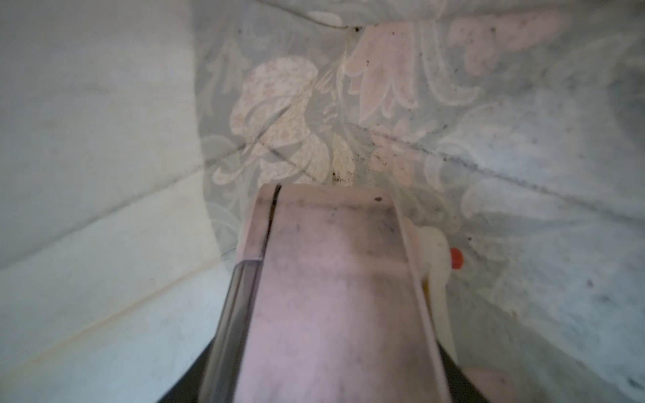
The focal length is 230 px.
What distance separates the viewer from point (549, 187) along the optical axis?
0.07 metres

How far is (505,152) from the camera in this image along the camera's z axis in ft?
0.26

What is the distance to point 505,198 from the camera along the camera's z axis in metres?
0.09

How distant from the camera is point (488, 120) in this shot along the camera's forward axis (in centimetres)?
8.2

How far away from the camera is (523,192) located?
0.08 metres

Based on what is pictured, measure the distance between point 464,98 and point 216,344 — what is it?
4.48 inches

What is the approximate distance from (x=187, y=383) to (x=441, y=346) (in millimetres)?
79

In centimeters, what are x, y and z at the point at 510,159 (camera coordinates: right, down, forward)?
(6.9, -1.1, 8.0)

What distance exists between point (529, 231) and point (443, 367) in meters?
0.06

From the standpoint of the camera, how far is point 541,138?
0.233 ft

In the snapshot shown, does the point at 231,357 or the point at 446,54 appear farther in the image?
the point at 446,54

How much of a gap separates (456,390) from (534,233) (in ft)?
0.19

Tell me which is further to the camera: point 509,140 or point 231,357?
point 509,140

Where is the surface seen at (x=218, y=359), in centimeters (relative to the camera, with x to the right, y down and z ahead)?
(-2.5, 4.0, 5.8)

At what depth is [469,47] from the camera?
80mm

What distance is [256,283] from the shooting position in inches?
2.61
